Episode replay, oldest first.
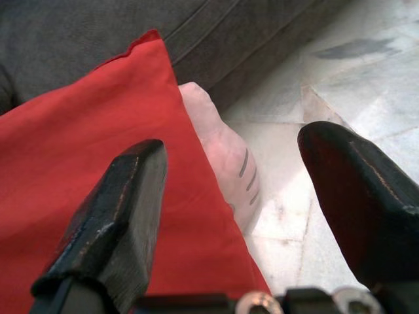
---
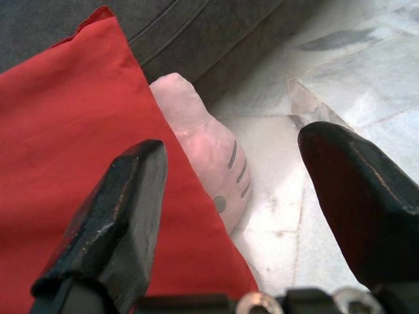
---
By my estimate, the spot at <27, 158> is 28.6 cm from the camera.
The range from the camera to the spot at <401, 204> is 5.8 cm.
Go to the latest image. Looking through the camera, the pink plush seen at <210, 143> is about 49.0 cm away.
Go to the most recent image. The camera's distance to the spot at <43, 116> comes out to 29.3 cm.
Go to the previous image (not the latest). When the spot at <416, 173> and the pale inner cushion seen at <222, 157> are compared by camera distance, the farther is the spot at <416, 173>.
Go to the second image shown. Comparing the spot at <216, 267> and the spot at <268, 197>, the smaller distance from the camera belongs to the spot at <216, 267>.
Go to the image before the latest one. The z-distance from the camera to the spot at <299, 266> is 55.8 cm.
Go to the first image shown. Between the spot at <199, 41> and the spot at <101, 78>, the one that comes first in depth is the spot at <101, 78>.
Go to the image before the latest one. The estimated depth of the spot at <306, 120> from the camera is 71.6 cm.
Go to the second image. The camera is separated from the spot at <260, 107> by 75.2 cm.
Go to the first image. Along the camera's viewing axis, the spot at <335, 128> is 8.3 cm out.
